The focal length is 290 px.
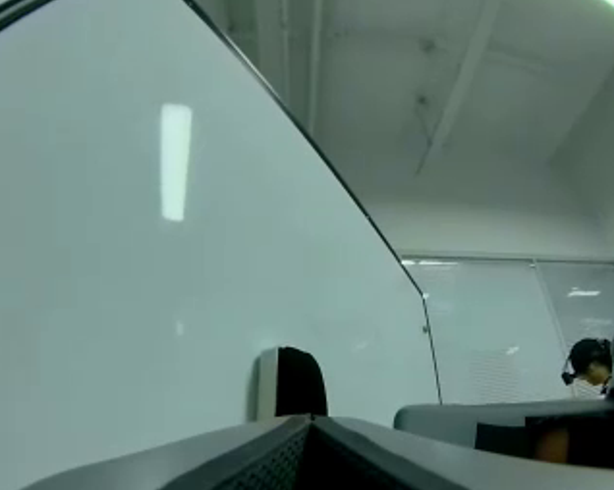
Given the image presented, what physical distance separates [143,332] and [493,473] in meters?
0.174

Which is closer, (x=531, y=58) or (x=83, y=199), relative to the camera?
(x=83, y=199)

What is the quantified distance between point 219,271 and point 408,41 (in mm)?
2495

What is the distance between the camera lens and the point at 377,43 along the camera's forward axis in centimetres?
198.8

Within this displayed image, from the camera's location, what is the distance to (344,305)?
0.412m

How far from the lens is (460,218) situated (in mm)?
2380

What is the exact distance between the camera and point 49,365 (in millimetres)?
101

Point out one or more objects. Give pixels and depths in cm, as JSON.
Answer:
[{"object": "dark block", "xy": [290, 384], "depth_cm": 20.5}]

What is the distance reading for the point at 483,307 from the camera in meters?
1.985

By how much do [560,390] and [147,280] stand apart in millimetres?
2659

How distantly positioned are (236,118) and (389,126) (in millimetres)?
2632

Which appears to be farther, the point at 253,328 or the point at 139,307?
the point at 253,328

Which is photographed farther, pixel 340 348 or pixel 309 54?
pixel 309 54

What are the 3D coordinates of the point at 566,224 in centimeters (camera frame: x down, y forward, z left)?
(-25.9, 234.4, -256.9)

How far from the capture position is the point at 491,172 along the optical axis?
2.674 meters

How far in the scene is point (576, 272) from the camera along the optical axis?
2.106m

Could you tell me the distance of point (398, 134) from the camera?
2.681 meters

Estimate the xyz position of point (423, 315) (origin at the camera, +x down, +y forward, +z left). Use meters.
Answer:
(0.253, 1.001, -0.429)
